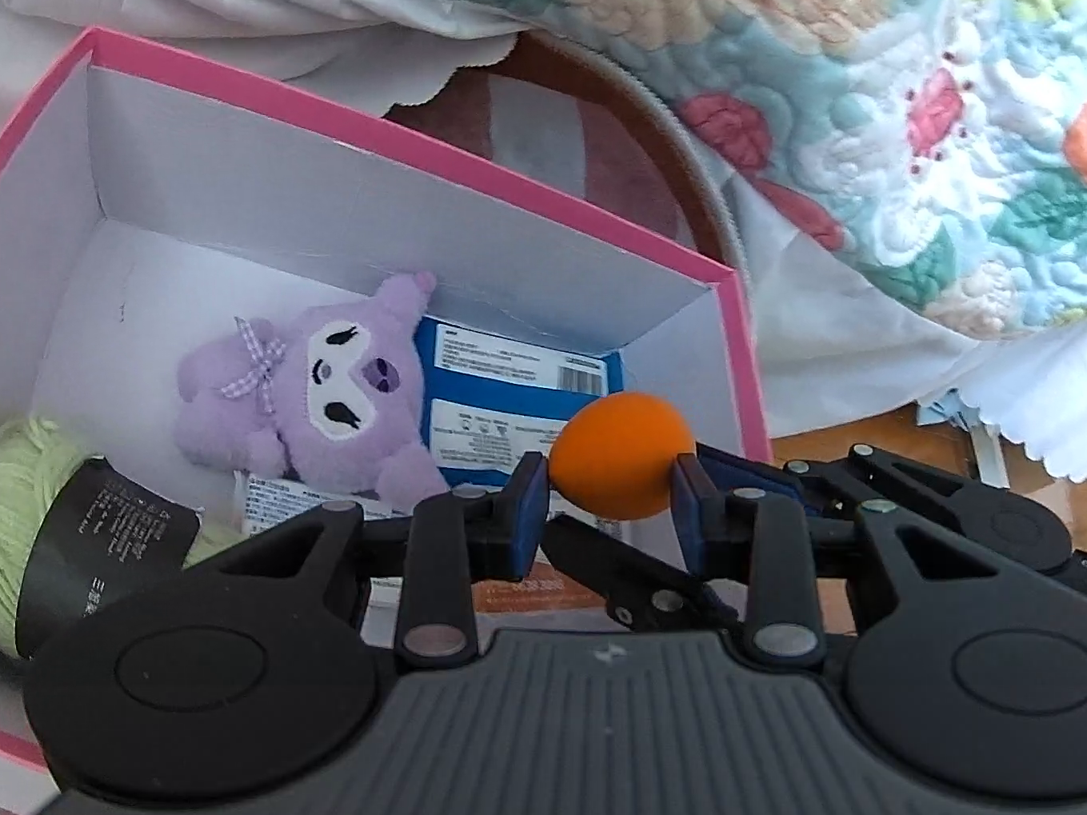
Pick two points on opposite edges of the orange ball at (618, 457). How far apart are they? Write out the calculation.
Actual size ≈ 3.5 cm
Edge pixels: (592, 513), (648, 394)
Apparent size = √((648 − 592)² + (513 − 394)²) = 132 px
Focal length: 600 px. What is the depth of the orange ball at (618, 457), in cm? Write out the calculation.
Depth = focal length × actual size ÷ apparent size = 600 × 3.5 ÷ 132 = 15.9 cm
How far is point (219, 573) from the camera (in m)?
0.063
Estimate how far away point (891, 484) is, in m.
0.171
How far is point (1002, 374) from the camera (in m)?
0.487
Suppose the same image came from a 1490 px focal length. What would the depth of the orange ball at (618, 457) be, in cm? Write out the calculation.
Depth = focal length × actual size ÷ apparent size = 1490 × 3.5 ÷ 132 = 39.5 cm
